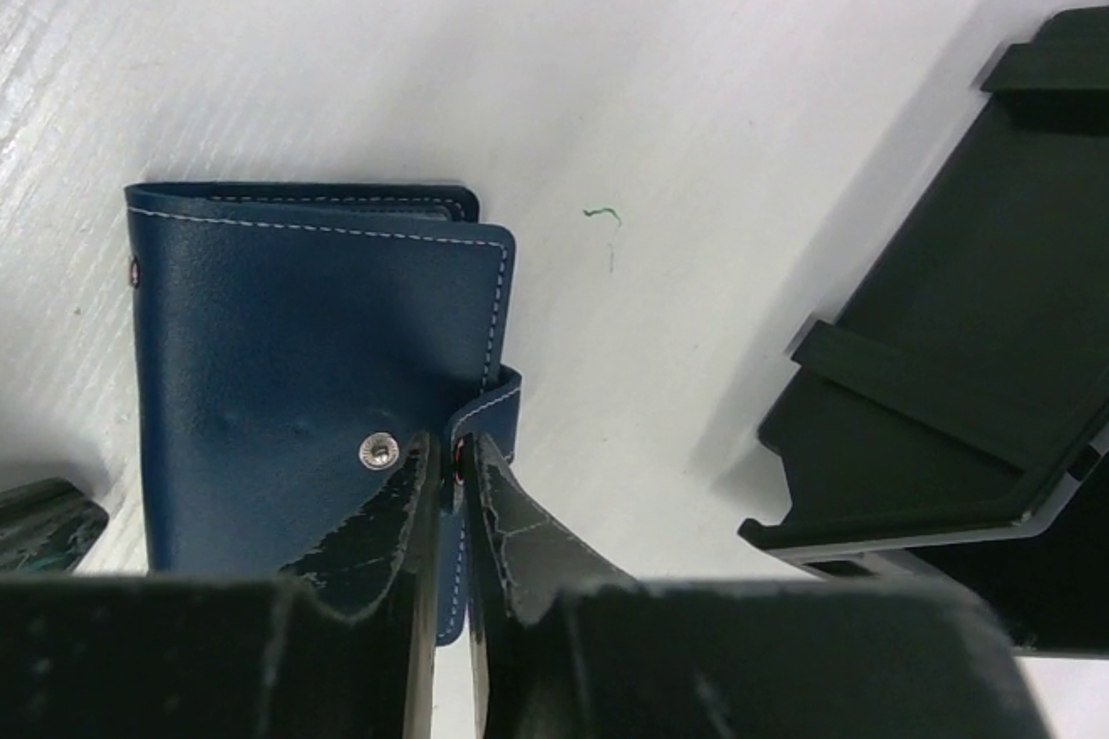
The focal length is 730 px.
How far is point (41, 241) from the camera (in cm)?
14.2
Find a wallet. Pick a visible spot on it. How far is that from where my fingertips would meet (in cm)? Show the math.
Where the fingertips would meet: at (449, 446), depth ≈ 15.0 cm
Wallet: at (325, 290), depth ≈ 14.5 cm
Forward = object depth - fingertip depth = 14.5 - 15.0 = -0.5 cm
Right of the fingertips ≈ -2.5 cm
Down from the fingertips ≈ -3.2 cm
Straight-line distance = sqrt(forward^2 + right^2 + down^2) = sqrt((-0.5)^2 + (-2.5)^2 + (-3.2)^2) = 4.1 cm
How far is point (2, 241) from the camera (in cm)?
14.0
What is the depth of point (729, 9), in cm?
17.2
